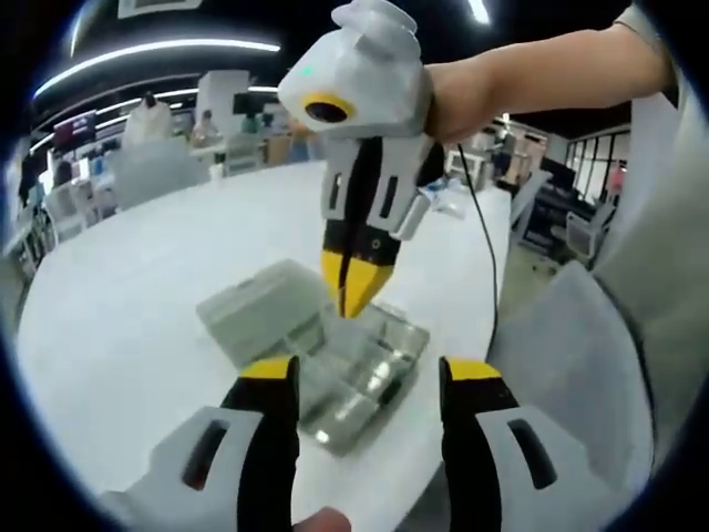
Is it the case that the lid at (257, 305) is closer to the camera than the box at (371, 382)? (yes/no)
no
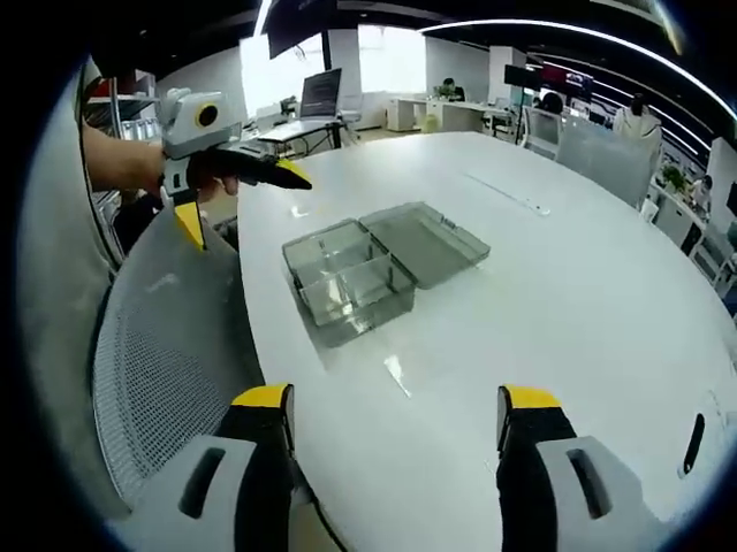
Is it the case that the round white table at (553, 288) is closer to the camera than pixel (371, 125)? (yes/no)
yes
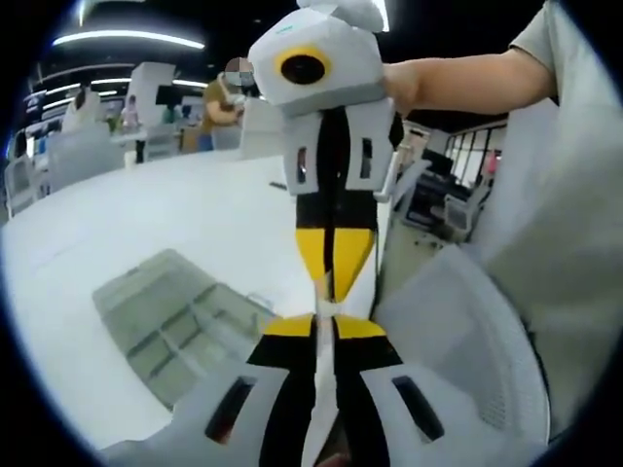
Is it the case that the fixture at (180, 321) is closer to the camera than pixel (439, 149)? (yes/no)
yes
